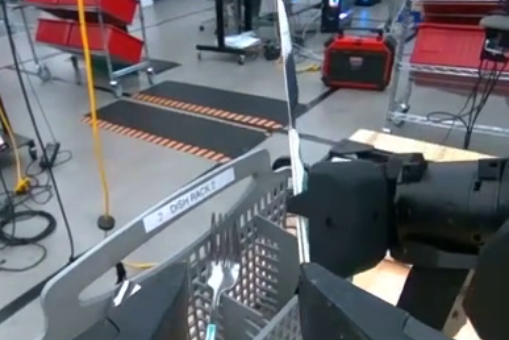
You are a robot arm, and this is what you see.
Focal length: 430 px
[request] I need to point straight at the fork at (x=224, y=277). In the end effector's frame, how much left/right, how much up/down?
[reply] 0.3 cm to the right / 11.8 cm down.
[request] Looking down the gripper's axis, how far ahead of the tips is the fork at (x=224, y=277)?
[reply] 22.0 cm.
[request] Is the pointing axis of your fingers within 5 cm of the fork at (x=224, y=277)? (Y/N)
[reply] N.
